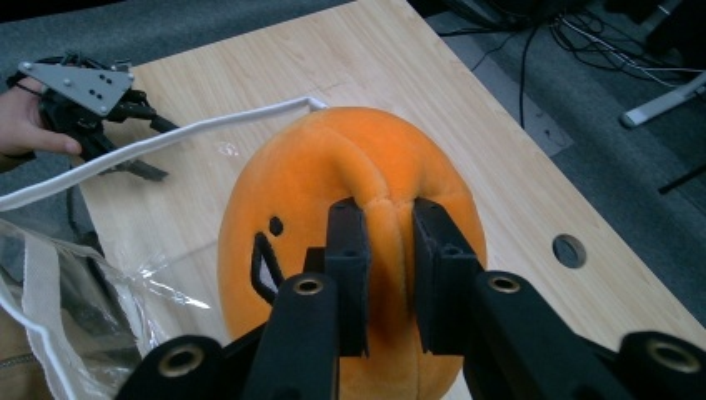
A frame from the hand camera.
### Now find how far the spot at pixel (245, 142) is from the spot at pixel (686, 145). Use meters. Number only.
1.868

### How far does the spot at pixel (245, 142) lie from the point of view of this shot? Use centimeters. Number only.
50.0

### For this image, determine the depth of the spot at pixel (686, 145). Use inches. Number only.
59.8

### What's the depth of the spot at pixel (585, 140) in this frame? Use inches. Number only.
57.4

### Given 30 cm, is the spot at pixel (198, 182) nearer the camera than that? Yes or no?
no

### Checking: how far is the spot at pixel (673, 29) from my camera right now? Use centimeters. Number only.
163.8

